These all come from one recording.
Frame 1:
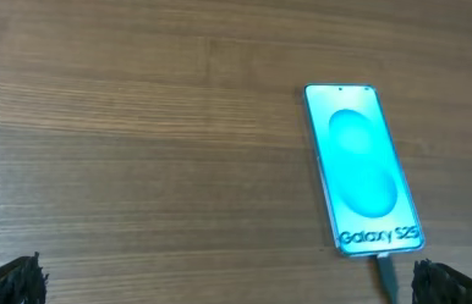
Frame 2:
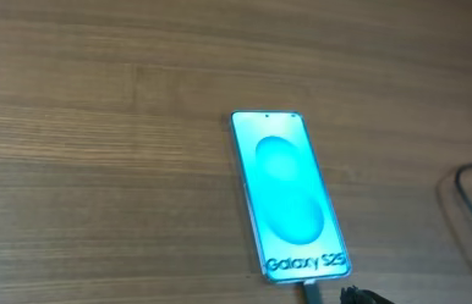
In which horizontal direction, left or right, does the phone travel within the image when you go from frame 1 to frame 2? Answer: left
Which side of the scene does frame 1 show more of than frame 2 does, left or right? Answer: left
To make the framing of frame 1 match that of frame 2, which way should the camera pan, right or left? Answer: right
